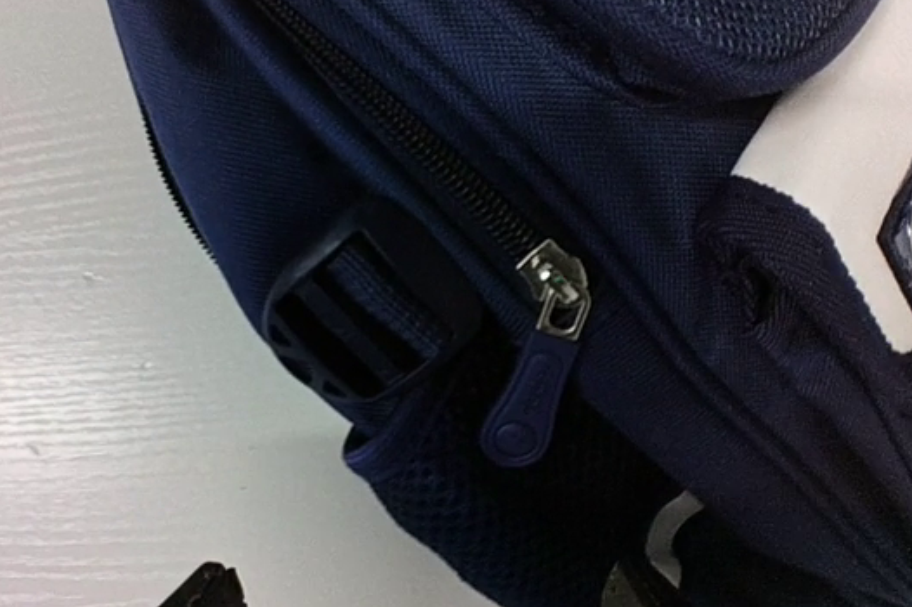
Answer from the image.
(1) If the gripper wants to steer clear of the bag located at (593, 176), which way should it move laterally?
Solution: left
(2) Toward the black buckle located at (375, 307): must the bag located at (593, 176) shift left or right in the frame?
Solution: left
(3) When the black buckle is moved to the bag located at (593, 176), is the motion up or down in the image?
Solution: up
